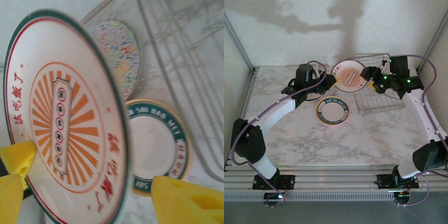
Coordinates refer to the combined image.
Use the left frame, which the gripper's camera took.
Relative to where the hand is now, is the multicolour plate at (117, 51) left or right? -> right
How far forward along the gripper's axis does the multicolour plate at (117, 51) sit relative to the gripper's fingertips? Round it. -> 41 centimeters
